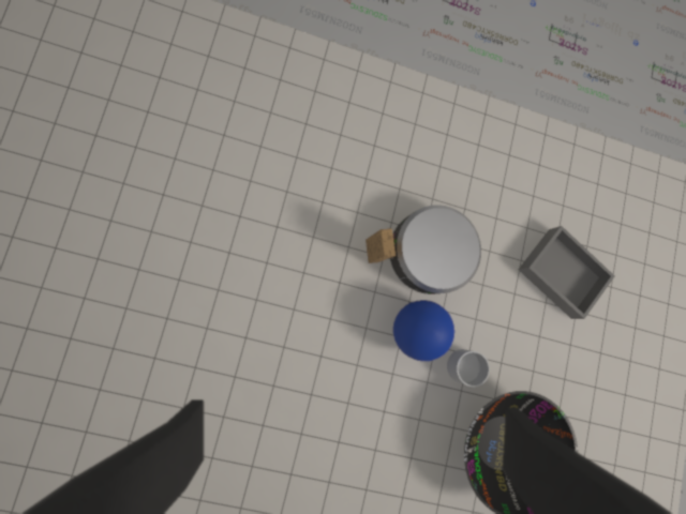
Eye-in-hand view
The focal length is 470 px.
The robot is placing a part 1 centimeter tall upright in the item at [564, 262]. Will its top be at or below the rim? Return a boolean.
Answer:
True
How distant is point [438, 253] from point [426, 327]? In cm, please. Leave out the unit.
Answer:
7
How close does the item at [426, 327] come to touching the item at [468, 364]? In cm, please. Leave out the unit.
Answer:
2
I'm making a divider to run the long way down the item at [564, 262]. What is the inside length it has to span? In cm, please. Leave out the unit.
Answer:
7
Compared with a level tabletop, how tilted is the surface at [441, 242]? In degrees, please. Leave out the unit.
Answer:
0
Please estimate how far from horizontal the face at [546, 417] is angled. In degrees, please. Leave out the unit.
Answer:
54
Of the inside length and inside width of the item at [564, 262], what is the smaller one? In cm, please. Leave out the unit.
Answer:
5
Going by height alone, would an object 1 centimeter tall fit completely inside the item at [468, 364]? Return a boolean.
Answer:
True
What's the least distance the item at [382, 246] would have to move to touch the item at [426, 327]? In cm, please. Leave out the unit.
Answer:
5
